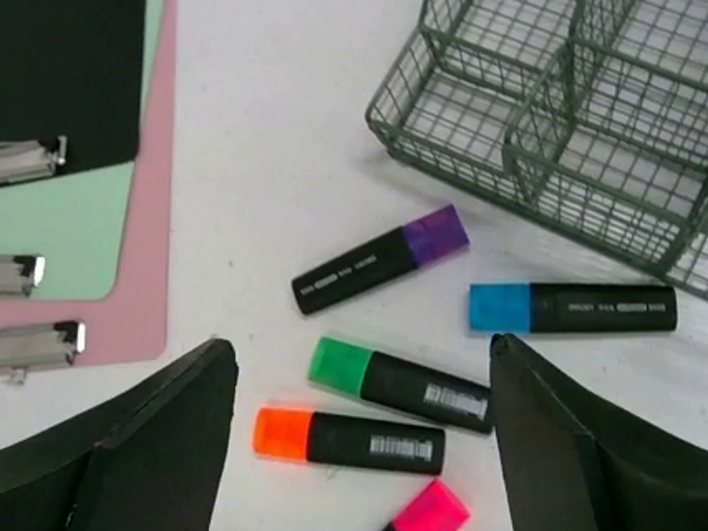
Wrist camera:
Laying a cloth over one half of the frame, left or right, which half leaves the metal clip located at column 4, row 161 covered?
Left
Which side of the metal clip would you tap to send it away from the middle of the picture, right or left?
Right
